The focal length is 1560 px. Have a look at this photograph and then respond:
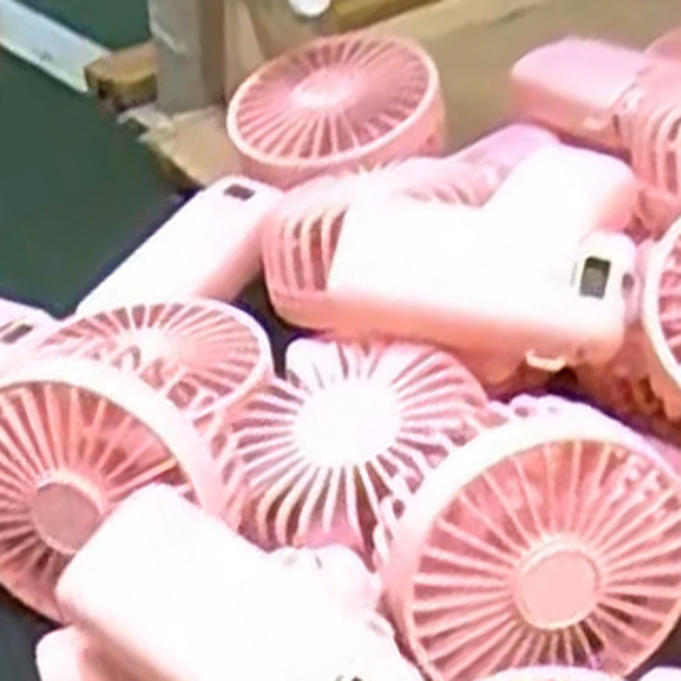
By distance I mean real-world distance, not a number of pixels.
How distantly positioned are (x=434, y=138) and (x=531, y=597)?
25.5 cm

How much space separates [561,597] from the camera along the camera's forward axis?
1.411 feet

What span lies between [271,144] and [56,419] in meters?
0.230

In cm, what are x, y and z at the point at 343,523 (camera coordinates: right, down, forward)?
(0.1, 5.4, 46.4)

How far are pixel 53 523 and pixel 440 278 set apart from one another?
0.525 feet

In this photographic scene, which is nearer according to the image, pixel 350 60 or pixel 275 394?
pixel 275 394

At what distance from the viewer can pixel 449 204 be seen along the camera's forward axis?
0.532 m

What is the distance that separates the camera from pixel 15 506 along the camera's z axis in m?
0.464

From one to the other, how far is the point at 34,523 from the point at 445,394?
0.429ft

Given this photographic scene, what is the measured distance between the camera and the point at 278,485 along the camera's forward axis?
48.5 cm

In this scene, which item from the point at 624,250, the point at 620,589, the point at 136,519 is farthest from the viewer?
the point at 624,250

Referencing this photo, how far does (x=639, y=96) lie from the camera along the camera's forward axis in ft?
1.910

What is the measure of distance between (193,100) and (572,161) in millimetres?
247

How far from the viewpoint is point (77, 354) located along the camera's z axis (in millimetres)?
462

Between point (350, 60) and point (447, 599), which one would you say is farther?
point (350, 60)

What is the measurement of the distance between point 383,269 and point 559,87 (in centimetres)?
17.0

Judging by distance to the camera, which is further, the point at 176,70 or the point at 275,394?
the point at 176,70

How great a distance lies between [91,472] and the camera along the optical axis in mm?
457

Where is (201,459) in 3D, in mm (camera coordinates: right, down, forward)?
(-41, 35, 461)

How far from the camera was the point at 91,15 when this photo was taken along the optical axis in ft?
4.034

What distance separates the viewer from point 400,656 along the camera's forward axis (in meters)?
0.389

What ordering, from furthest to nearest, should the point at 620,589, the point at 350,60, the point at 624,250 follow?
the point at 350,60 → the point at 624,250 → the point at 620,589

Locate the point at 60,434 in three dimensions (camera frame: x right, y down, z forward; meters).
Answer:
(-0.081, 0.027, 0.451)
